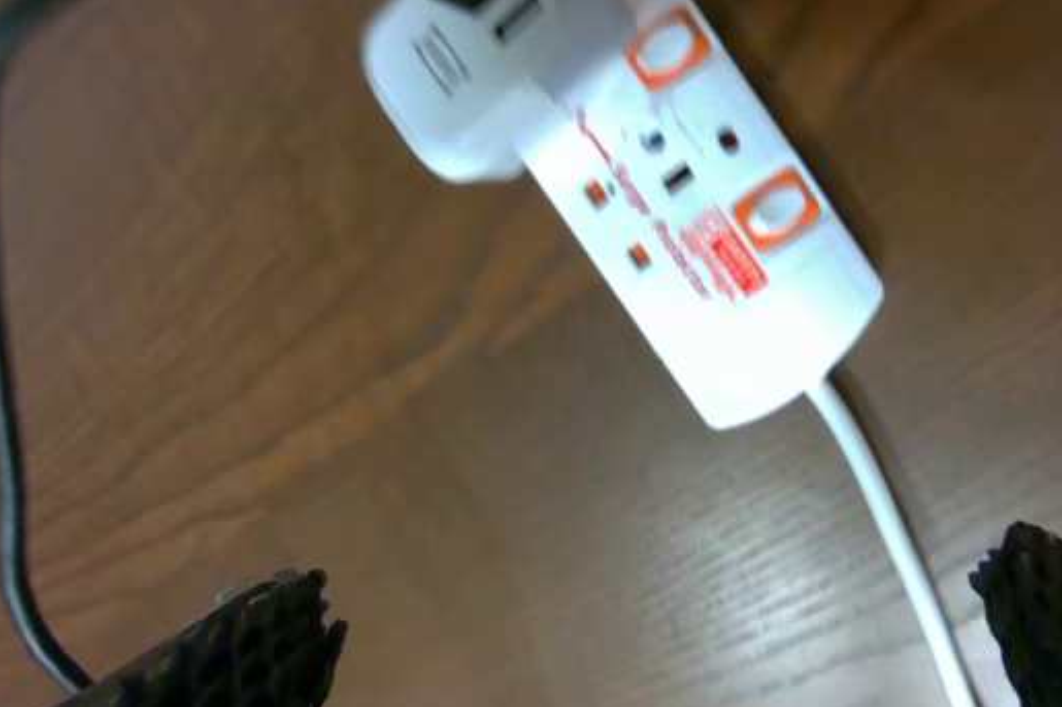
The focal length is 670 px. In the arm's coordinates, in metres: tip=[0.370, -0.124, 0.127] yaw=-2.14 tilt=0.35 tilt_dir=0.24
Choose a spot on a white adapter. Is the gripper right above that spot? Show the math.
White adapter: at (580, 85)
Going straight down, the gripper lands at: (728, 408)
Offset right in the image: about -0.037 m
Offset up in the image: about 0.090 m
Image right, in the arm's axes = (cos(yaw), sin(yaw)) = (cos(-2.14), sin(-2.14)) = (-0.539, -0.842)
Image up, in the arm's axes = (-sin(yaw), cos(yaw)) = (0.842, -0.539)
Move = offset right * image right + offset up * image up = -0.037 * (-0.539, -0.842) + 0.090 * (0.842, -0.539) = (0.096, -0.017) m
Target = tip + move = (0.370, -0.124) + (0.096, -0.017) = (0.466, -0.141) m
Distance to move = sqrt(0.096^2 + (-0.017)^2) = 0.097 m
Lined up (within 0.02 m)? 0.097 >= 0.02, so no
